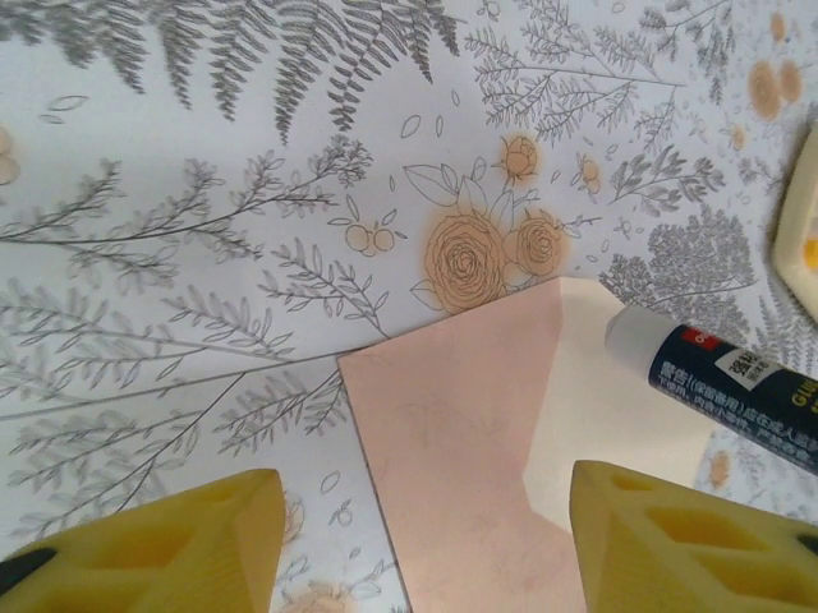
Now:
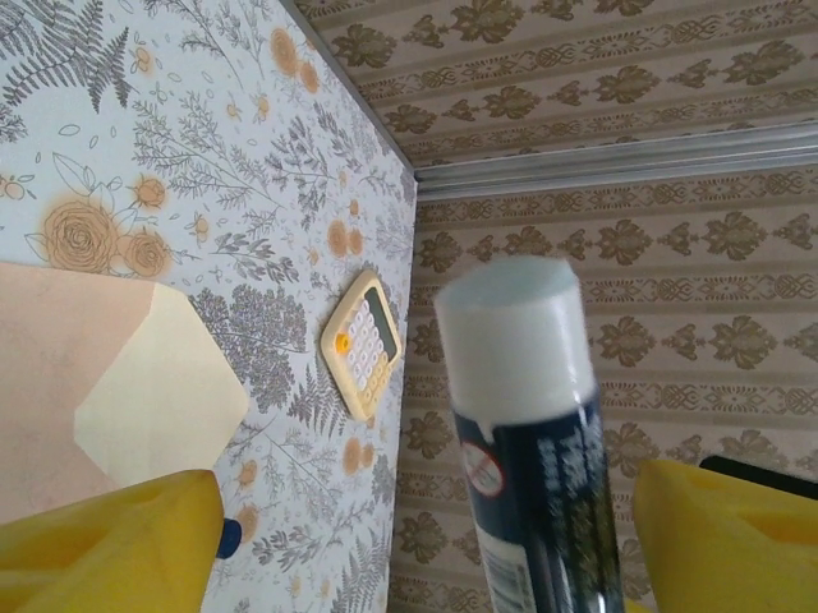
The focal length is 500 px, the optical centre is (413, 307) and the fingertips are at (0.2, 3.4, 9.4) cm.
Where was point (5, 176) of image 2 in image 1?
[369, 227]
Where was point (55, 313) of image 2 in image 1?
[469, 370]
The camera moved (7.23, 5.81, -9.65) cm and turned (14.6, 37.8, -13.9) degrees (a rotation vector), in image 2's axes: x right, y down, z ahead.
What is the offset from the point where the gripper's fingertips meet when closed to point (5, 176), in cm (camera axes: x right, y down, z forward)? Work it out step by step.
Match in image 1: (369, 227)
Lens distortion: small
Corrected for the turn = (369, 227) rotated by (-14.6, -37.8, 13.9) degrees = (-30, 293)
Disparity in y = 293 - 176 = 117 px
Pixels from centre = 293 - 307 = -14 px
Depth = (focal length * move down - pixels from centre * move ahead) / disparity = (500 * 5.81 - (-14) * (-9.65)) / 117 = (2905 - 135.1) / 117 = 2769.9 / 117 = 23.7 cm
Right of the camera ~ -19.6 cm
Down from the camera ~ -6.3 cm
From the fingertips = (right, down, depth) - fingertips = (-19.6, -6.3, 23.7) - (0.2, 3.4, 9.4) = (-19.8, -9.7, 14.3) cm
Would closing now pinch that exact spot? no
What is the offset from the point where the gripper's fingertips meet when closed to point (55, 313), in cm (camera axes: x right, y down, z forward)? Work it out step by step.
Match in image 1: (469, 370)
Lens distortion: small
Corrected for the turn = (469, 370) rotated by (-14.6, -37.8, 13.9) degrees = (56, 503)
Disparity in y = 503 - 313 = 190 px
Pixels from centre = 503 - 307 = 196 px
Depth = (focal length * move down - pixels from centre * move ahead) / disparity = (500 * 5.81 - 196 * (-9.65)) / 190 = (2905 - (-1891.4)) / 190 = 4796.4 / 190 = 25.2 cm
Right of the camera ~ -18.3 cm
Down from the camera ~ 0.3 cm
From the fingertips = (right, down, depth) - fingertips = (-18.3, 0.3, 25.2) - (0.2, 3.4, 9.4) = (-18.5, -3.1, 15.8) cm
Would closing now pinch that exact spot? no
